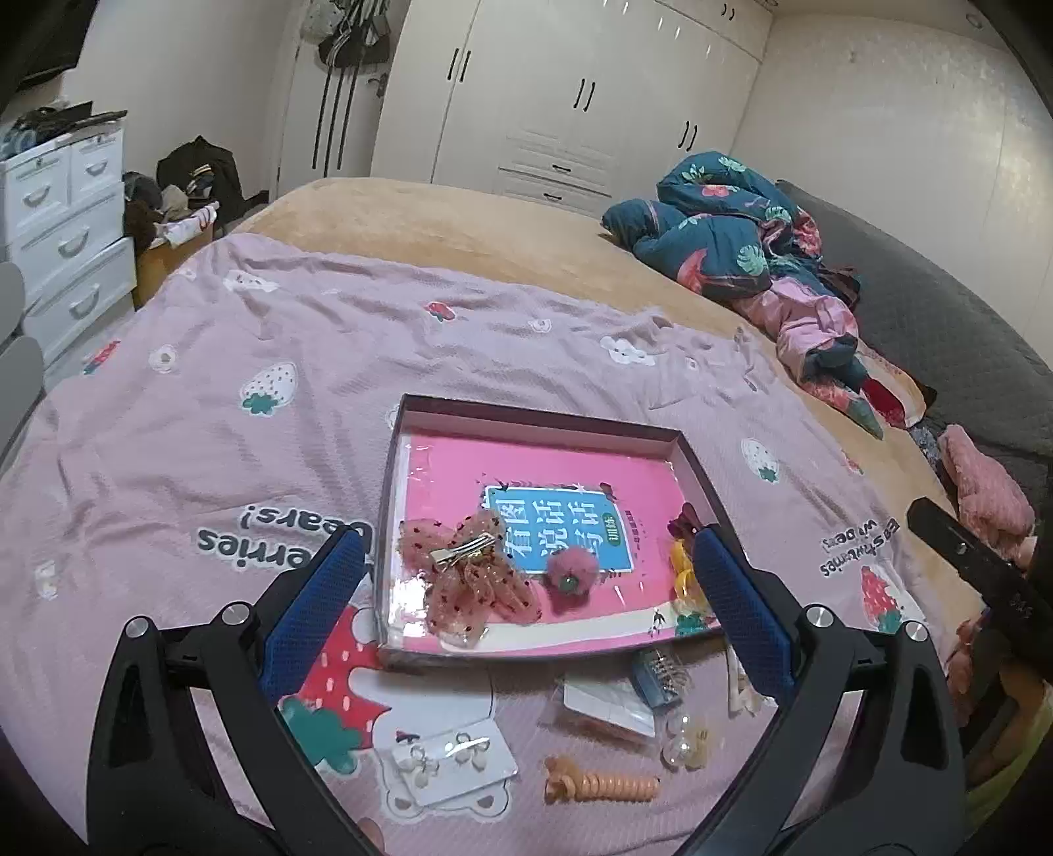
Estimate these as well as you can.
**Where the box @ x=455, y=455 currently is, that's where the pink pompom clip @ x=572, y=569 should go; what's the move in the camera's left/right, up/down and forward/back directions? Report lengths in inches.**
left 3.8, then up 2.8, then forward 3.7

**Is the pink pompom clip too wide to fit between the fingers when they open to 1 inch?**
yep

